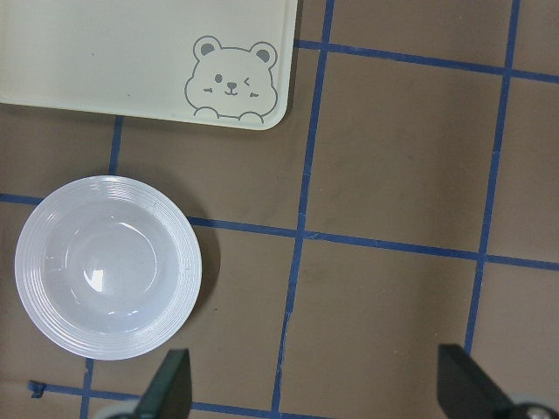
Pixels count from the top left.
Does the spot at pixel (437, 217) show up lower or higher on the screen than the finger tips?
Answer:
Higher
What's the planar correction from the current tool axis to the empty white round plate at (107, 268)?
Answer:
Left 23.0cm; down 5.4cm
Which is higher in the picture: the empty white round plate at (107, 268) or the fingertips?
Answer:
The empty white round plate at (107, 268)
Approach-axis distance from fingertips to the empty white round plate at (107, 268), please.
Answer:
About 34.3cm
